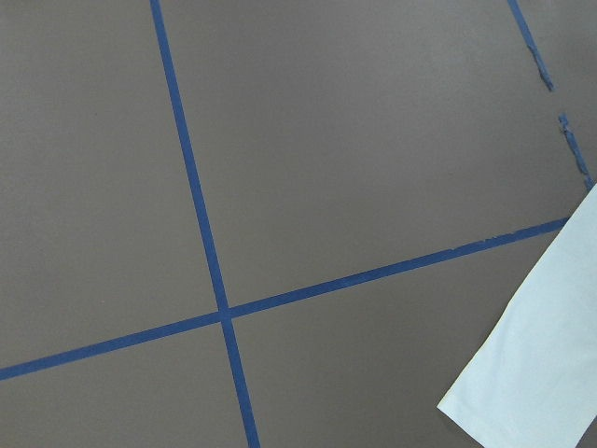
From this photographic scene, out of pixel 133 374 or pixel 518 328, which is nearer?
pixel 133 374

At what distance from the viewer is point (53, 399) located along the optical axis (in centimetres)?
38.2

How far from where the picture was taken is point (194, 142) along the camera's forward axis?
443mm

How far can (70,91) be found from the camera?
447mm

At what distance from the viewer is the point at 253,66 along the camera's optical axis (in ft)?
1.527

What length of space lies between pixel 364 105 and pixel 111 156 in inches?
10.45

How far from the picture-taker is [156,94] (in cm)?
45.2

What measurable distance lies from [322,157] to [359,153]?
3.9cm

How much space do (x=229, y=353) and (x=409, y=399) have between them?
17.2cm

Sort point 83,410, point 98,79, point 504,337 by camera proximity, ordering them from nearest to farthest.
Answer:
1. point 83,410
2. point 504,337
3. point 98,79

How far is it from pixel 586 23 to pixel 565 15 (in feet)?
0.085

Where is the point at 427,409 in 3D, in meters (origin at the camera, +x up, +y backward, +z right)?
(-0.168, -0.399, 0.119)

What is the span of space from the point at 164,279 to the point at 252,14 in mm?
302

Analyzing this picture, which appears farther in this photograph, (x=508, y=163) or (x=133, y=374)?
(x=508, y=163)

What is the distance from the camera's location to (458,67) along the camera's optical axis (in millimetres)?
480

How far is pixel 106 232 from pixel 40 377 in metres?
0.140

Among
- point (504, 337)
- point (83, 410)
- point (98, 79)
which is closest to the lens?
point (83, 410)

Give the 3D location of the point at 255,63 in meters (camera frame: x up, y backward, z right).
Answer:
(0.176, -0.466, -0.047)

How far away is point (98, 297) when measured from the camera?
1.325 feet

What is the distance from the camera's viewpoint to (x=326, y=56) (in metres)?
0.473

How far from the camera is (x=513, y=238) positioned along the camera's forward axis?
1.444 ft

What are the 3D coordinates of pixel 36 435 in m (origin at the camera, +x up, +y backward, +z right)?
(-0.182, -0.375, -0.228)

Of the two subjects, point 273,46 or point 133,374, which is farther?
point 273,46
